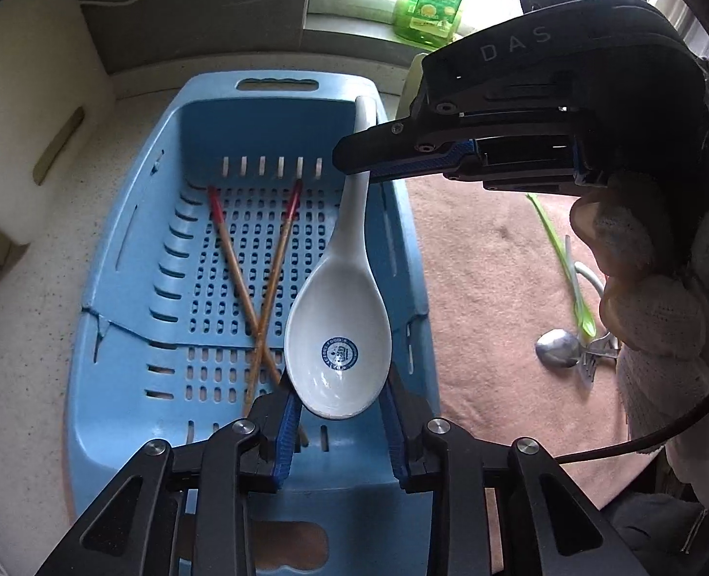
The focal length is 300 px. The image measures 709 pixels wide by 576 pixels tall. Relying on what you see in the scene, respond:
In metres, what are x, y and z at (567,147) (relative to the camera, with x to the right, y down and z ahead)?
(0.091, -0.060, 0.094)

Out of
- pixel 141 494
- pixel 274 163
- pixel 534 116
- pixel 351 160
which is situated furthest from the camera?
pixel 274 163

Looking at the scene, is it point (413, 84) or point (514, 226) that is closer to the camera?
point (514, 226)

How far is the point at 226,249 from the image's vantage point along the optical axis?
211 mm

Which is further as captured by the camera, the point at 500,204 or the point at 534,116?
the point at 500,204

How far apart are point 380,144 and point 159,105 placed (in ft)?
1.236

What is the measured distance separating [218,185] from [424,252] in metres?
0.189

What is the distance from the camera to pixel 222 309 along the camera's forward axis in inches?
7.78

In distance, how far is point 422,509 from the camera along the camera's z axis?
103 millimetres

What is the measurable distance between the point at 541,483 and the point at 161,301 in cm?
22.9

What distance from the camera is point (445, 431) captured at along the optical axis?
0.247 ft

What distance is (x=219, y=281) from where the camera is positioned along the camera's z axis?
20.4 cm

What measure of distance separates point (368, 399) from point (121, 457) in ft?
0.390

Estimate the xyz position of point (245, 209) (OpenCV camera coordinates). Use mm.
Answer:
(-91, -67, 235)

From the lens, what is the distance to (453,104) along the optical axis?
73 mm

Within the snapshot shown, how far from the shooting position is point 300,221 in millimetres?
240

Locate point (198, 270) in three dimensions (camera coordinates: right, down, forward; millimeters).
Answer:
(-118, -14, 207)

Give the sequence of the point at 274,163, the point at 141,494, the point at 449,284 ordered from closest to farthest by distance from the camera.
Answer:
the point at 141,494, the point at 449,284, the point at 274,163

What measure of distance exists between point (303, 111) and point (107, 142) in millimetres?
272

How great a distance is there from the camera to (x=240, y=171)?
0.821ft

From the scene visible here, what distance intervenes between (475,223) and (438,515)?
24.3 centimetres

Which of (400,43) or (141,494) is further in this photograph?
(400,43)

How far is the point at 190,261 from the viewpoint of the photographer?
0.206m
